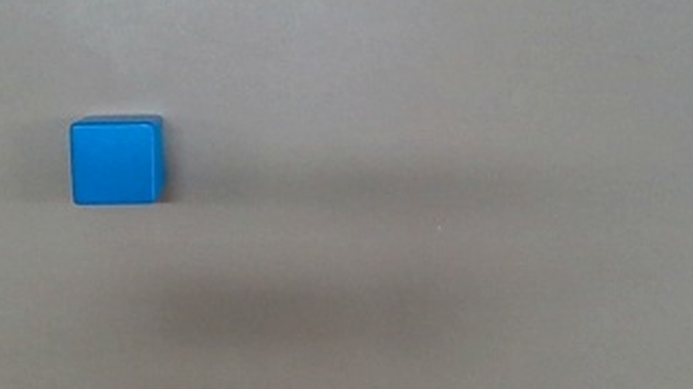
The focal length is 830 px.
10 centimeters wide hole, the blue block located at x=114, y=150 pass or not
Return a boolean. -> true
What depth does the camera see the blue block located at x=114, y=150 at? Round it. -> 49 centimeters
